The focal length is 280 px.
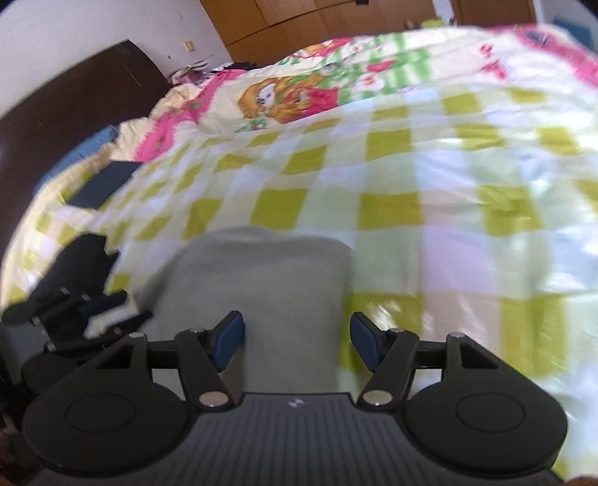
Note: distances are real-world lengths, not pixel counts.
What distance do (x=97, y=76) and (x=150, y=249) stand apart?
121.3 cm

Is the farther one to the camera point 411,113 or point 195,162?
point 195,162

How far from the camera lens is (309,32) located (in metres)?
1.623

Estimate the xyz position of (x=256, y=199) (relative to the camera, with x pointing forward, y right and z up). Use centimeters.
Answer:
(29.9, -4.4, 5.5)

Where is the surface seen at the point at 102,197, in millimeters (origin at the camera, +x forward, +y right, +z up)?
(616, -528, 140)

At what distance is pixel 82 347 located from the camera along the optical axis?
0.488 ft

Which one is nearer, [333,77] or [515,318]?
[515,318]

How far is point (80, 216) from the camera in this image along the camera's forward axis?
1.870 feet

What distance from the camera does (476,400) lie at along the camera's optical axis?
1.90 inches

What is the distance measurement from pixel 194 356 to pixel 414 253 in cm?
16.9

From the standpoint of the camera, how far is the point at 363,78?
460 mm

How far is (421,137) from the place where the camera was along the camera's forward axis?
0.930 feet

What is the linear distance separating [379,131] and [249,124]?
1.211 feet

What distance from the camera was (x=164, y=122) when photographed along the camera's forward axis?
0.817 meters

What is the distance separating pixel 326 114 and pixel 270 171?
0.176 meters

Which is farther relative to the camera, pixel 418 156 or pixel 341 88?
pixel 341 88

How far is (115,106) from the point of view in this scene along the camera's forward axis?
952mm
